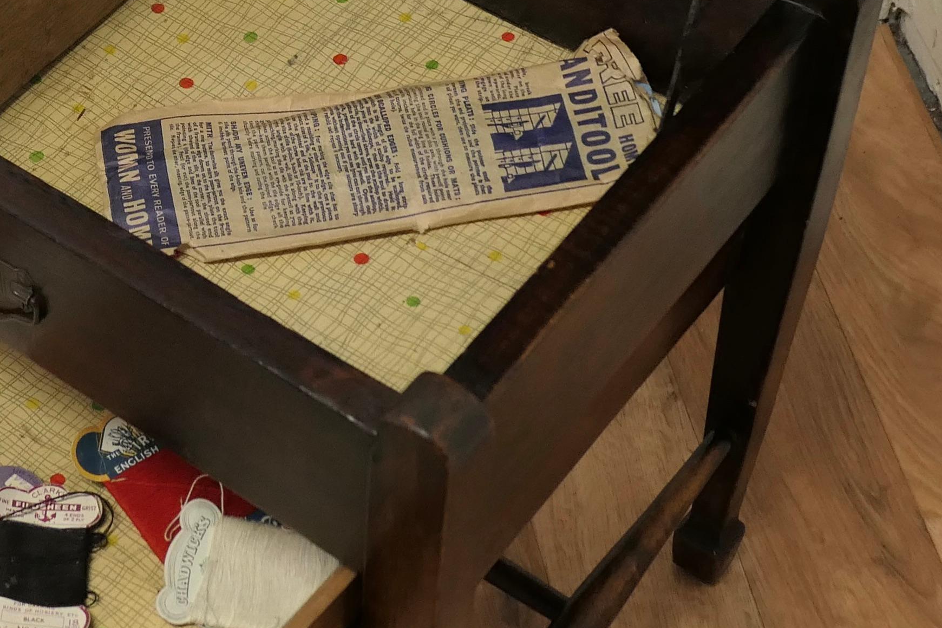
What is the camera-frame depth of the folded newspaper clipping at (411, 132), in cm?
122.6
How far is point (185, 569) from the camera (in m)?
1.142
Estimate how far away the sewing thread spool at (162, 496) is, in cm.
119.8
